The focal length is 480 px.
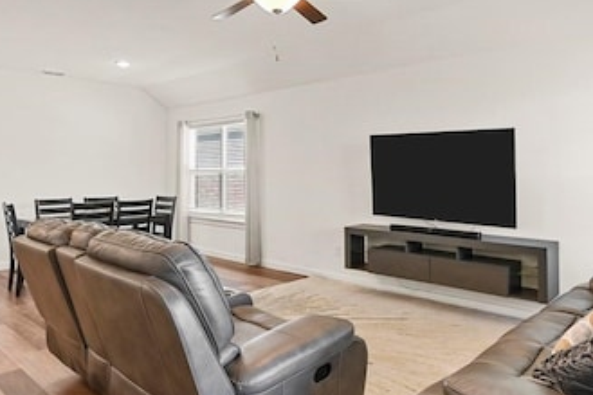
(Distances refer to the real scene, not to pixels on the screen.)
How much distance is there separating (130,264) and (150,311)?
241 mm

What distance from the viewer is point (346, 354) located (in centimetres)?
205

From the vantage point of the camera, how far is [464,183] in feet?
13.6

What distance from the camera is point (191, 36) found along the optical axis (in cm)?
455

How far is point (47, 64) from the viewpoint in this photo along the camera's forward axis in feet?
18.7

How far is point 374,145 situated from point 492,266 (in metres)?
1.67

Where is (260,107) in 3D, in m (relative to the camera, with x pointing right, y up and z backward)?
(-0.47, 1.19, -6.21)

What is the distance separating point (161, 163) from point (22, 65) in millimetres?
2500

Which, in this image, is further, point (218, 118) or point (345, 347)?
point (218, 118)

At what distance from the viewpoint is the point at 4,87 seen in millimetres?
5952

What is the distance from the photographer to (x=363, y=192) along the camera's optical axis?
5.10 m

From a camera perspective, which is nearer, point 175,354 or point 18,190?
point 175,354

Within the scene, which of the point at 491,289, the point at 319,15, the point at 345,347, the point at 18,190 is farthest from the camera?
the point at 18,190

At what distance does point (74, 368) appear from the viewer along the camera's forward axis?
8.99 feet

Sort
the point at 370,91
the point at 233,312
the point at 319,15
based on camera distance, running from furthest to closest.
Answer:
the point at 370,91 > the point at 319,15 > the point at 233,312

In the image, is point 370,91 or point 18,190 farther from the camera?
point 18,190

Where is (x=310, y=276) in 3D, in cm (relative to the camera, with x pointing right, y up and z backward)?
(18, -91, -559)

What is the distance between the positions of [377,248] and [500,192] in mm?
1211

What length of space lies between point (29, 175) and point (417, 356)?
212 inches

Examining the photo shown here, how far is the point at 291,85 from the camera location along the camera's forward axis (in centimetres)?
574

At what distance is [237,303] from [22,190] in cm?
481

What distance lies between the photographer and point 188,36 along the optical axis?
4549mm

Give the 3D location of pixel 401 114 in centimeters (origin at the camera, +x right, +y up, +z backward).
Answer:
(106, 84, -472)
